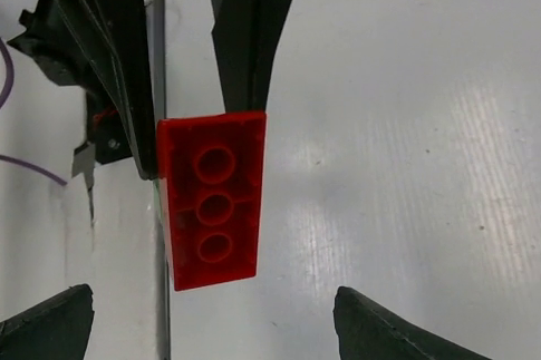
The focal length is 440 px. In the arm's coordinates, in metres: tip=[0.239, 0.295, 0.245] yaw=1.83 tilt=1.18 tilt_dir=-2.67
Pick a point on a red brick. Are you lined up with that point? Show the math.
Red brick: pixel (210, 198)
Going straight down, the gripper lands at: (356, 330)
Offset right in the image ≈ 0.006 m, ignoring height (the point only appears left of the landing spot because of the viewpoint)
Offset up in the image ≈ 0.030 m
Image right, in the arm's axes = (cos(yaw), sin(yaw)) = (cos(1.83), sin(1.83)) = (-0.256, 0.967)
Image up, in the arm's axes = (-sin(yaw), cos(yaw)) = (-0.967, -0.256)
Move = offset right × image right + offset up × image up = 0.006 × (-0.256, 0.967) + 0.030 × (-0.967, -0.256) = (-0.031, -0.002) m
New position = tip + move = (0.239, 0.295) + (-0.031, -0.002) = (0.208, 0.293) m
Length of the move = √((-0.031)² + (-0.002)²) = 0.031 m
Lined up (within 0.02 m)? 0.031 ≥ 0.02, so no
